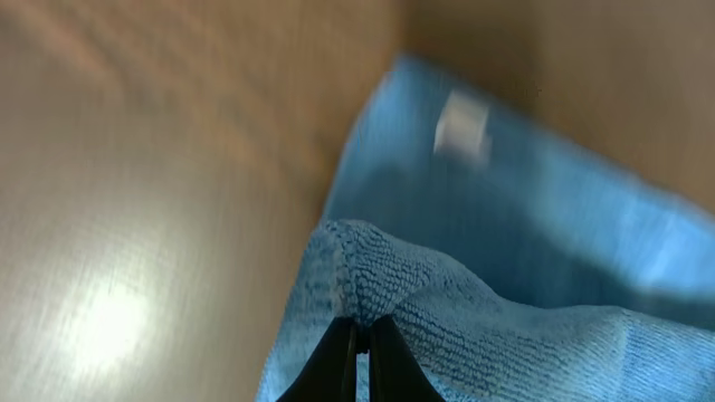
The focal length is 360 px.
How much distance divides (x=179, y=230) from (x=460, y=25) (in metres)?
0.153

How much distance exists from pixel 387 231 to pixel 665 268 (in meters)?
0.163

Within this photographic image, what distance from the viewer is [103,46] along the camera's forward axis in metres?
0.136

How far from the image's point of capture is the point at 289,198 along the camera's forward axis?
154 mm

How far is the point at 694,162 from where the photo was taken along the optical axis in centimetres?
20.1

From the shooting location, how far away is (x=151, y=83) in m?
0.140

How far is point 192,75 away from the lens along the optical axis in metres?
0.143

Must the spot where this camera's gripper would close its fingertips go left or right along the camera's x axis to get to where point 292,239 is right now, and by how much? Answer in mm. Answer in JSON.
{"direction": "left", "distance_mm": 28}

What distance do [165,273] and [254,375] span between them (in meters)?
0.057

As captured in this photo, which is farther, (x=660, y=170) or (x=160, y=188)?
(x=660, y=170)

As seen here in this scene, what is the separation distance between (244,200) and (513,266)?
130 millimetres

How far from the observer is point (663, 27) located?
192mm

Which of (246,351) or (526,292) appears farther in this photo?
(526,292)

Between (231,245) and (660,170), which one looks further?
(660,170)

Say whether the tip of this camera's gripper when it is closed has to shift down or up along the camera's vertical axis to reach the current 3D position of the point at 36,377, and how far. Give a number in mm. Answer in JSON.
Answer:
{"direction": "down", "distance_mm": 33}

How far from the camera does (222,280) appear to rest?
149 millimetres

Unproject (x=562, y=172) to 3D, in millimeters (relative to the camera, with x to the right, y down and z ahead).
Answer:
(102, -15, 182)

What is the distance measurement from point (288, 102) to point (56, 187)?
9.3cm

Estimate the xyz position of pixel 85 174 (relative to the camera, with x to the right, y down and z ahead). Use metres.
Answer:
(-0.105, -0.010, 0.137)

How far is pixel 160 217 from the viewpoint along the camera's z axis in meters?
0.143

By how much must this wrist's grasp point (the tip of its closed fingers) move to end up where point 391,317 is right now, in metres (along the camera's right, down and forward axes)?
(0.009, -0.004, -0.001)

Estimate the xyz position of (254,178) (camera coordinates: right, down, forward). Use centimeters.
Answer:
(-4.4, -1.0, 15.0)

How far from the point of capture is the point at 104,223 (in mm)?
139

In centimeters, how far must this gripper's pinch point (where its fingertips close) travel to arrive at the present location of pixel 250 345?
7.9

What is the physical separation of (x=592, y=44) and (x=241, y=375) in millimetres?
230
